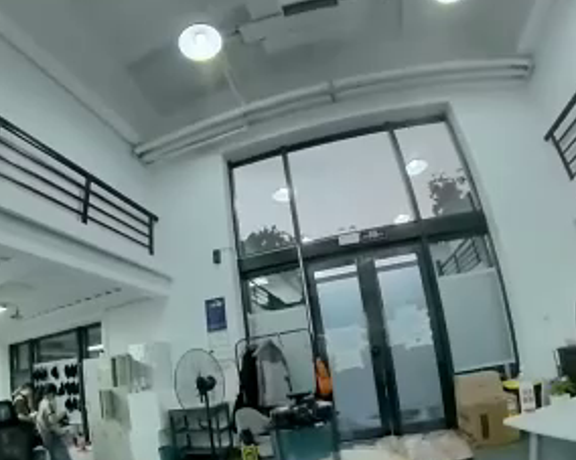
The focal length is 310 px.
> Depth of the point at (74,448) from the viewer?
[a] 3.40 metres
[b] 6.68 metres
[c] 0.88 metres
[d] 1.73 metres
[a]
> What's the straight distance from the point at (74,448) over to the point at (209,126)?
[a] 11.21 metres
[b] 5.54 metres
[b]
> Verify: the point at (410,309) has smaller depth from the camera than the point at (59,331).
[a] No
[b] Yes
[b]
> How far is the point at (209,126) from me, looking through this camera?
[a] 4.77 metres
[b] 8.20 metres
[a]
